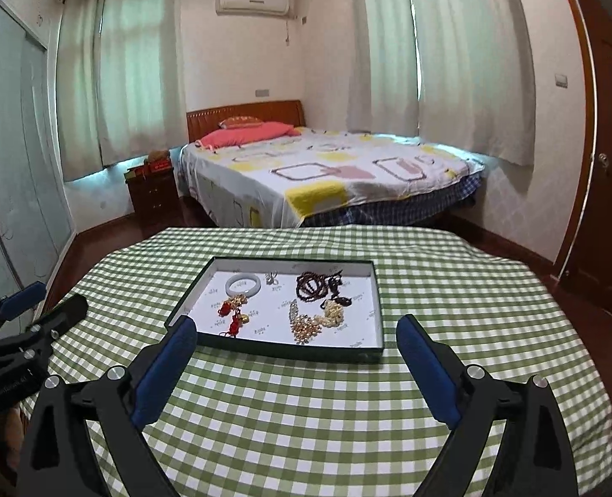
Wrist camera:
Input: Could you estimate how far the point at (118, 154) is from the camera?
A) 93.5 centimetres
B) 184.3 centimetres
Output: B
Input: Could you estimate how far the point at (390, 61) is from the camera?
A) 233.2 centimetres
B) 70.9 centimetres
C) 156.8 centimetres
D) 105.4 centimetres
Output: C
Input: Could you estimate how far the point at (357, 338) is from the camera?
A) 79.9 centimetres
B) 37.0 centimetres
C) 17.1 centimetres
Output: B
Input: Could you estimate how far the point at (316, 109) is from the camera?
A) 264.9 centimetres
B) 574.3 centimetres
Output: A
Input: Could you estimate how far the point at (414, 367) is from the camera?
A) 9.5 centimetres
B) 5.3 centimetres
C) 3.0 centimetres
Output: A
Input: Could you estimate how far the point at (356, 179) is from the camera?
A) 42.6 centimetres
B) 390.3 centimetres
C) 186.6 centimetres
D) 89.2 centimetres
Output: D
